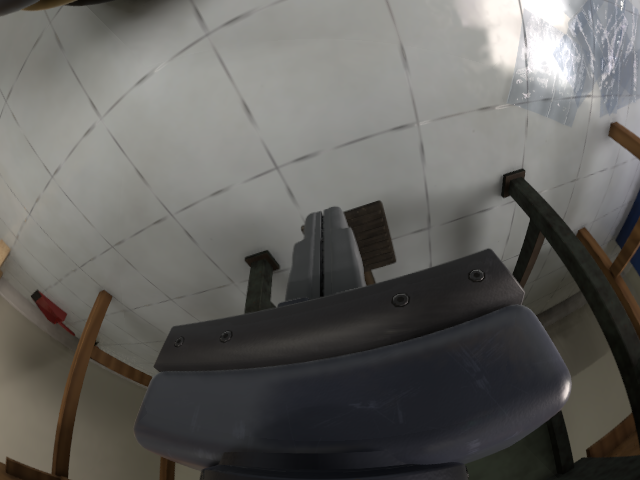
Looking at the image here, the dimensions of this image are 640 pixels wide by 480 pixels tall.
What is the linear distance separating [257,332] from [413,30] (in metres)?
0.43

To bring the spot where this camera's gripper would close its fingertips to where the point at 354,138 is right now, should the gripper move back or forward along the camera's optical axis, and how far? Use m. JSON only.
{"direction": "forward", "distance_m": 0.249}

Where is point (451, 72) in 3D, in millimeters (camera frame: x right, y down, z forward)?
(215, -275, 318)

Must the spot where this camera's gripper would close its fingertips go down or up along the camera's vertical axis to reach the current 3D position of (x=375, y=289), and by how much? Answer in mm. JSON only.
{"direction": "down", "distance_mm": 23}

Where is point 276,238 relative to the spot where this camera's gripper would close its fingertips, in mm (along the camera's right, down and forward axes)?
(-100, 7, 398)

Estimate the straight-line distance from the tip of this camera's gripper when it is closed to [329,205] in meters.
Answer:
0.35

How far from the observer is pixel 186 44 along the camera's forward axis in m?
0.27

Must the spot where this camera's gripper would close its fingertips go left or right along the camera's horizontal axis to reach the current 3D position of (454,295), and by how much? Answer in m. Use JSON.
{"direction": "right", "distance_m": 0.027}

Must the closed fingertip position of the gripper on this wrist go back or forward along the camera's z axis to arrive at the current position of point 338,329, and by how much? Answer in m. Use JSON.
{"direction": "back", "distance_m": 0.097}

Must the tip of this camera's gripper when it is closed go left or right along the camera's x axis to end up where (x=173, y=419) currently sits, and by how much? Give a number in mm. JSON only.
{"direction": "left", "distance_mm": 42}

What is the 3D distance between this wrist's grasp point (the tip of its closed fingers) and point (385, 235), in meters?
0.20

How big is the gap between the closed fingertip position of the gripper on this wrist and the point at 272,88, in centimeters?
29.5

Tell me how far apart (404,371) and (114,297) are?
1026mm

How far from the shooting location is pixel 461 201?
50.8cm

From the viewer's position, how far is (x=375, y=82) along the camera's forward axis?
0.34 m

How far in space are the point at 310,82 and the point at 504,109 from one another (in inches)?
14.44

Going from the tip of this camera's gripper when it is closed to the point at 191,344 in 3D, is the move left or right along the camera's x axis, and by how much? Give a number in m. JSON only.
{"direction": "left", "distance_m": 0.046}

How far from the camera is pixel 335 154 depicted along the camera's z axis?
425 mm

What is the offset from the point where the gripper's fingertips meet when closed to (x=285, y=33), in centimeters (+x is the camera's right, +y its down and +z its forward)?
(-5.4, -28.3, 12.2)

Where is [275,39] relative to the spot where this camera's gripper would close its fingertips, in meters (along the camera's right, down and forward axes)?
(-0.068, -0.276, 0.128)
